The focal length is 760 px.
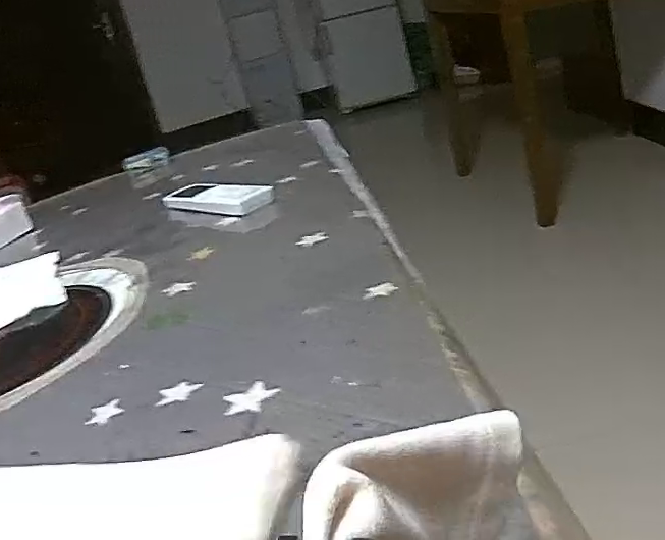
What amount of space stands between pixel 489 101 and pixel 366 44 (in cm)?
94.9

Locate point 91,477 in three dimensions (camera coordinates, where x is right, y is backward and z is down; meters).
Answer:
(-0.118, -0.346, 0.099)

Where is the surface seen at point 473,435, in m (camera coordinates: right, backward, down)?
(0.033, -0.170, 0.038)

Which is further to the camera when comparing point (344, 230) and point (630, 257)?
point (630, 257)

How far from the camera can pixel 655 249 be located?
1.991m

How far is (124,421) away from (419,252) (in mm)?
2003

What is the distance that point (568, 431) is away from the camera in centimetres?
136.7

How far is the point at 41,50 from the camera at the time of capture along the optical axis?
15.200 feet

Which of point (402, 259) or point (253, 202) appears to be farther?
point (253, 202)

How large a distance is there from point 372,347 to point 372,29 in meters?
4.391

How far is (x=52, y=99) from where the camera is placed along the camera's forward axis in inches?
185.49

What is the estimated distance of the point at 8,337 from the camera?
0.618m

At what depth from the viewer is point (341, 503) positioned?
0.151 metres

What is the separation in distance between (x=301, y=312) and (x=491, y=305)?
148.7 centimetres

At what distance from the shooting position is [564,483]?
1235mm

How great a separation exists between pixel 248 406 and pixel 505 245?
1959mm

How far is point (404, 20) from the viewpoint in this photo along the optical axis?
15.349 feet

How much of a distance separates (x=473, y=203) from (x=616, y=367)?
1.232 meters

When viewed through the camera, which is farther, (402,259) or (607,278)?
(607,278)

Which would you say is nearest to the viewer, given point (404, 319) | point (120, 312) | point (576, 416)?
point (404, 319)

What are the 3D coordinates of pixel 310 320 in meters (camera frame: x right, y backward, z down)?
(-0.014, -0.480, 0.032)

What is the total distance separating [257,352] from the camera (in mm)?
456

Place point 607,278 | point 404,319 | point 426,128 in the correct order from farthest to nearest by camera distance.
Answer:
point 426,128 → point 607,278 → point 404,319
